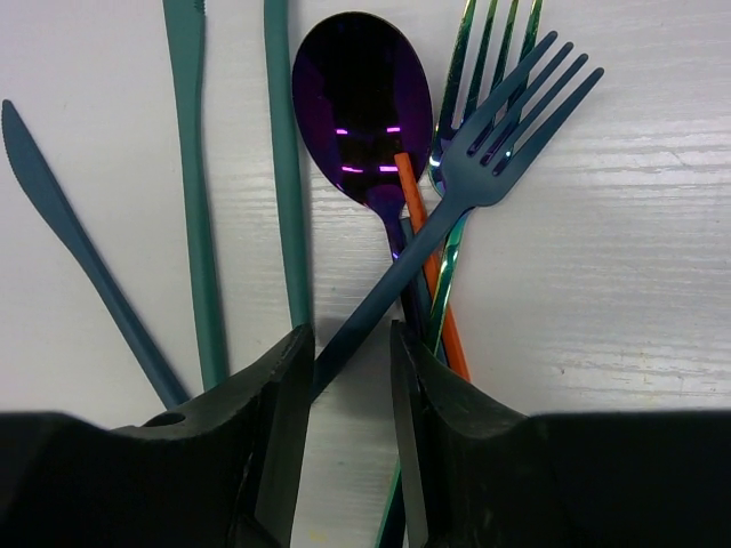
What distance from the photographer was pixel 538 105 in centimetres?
12.8

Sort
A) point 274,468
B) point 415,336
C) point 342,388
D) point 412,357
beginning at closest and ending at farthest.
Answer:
point 274,468, point 412,357, point 415,336, point 342,388

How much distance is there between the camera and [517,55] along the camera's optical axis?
0.131 m

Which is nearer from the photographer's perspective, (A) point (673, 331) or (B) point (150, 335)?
(A) point (673, 331)

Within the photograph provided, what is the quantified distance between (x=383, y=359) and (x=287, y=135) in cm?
8.0

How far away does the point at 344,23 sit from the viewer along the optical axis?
12.3cm

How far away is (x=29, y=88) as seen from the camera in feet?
0.557

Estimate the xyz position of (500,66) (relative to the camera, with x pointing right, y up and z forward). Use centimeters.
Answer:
(3.8, 6.1, 12.9)

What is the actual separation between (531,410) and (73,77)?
7.91 inches

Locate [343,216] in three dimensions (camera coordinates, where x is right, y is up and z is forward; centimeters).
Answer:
(-0.8, 2.0, 15.0)

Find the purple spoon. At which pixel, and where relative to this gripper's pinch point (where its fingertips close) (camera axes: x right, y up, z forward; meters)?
(361, 109), offset (0.003, 0.067, -0.020)

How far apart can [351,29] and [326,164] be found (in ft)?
0.123

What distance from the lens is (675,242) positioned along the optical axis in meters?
0.130

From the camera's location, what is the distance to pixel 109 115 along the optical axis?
0.163m

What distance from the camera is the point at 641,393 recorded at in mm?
138

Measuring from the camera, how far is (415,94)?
0.126 meters

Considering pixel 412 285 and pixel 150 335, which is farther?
pixel 150 335

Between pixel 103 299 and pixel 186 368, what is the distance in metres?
0.041
